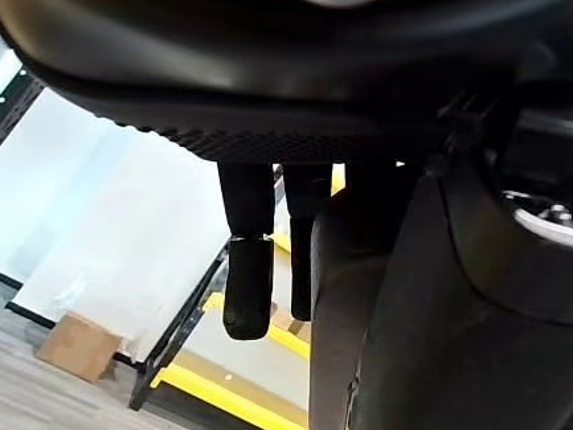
The scene depth at pixel (123,61) is six centimetres.
The scene depth at pixel (241,240) is sixteen centimetres.
The scene depth at pixel (332,281) is eight centimetres.
The scene depth at pixel (365,409) is eight centimetres.
The scene depth at pixel (543,357) is six centimetres.
The scene depth at pixel (549,220) is five centimetres.
